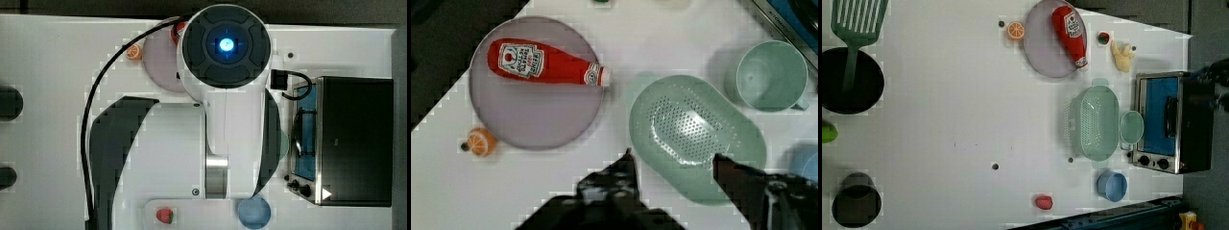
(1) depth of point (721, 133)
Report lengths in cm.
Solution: 54.0 cm
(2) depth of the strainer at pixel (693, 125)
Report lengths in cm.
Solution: 54.4 cm
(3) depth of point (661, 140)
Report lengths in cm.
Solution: 54.4 cm
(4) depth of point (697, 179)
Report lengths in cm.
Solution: 53.5 cm
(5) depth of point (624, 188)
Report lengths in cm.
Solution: 11.6 cm
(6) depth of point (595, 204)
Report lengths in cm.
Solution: 11.0 cm
